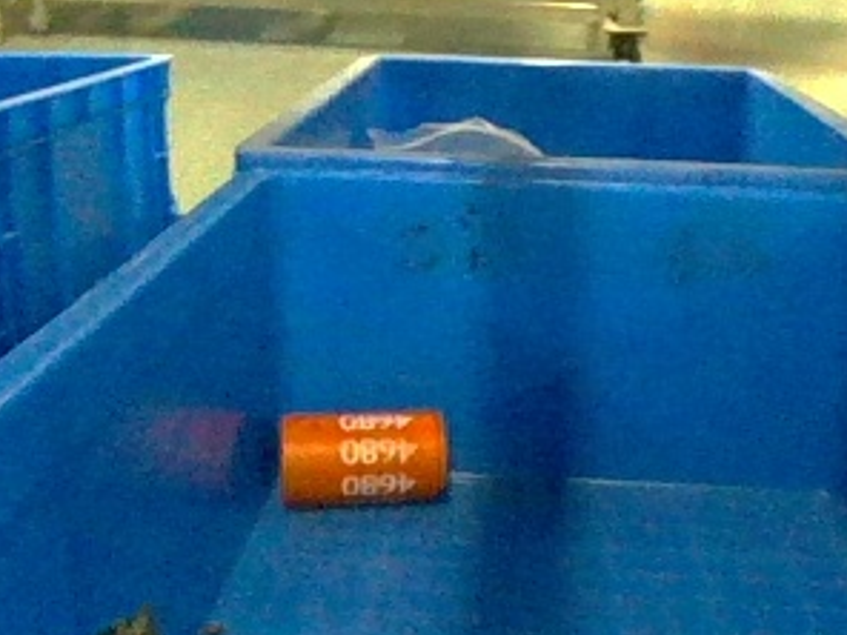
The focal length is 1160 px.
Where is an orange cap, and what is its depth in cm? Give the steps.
Pixel: (364, 456)
Edges: (281, 461), (447, 457)
Apparent size = sqrt((447 - 281)^2 + (461 - 457)^2) = 166 px
Actual size: about 7.9 cm
Distance = focal length * actual size / apparent size = 1160 * 7.9 / 166 = 55.2 cm
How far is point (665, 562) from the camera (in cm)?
52.8
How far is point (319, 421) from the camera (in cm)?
55.7
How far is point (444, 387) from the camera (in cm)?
58.3
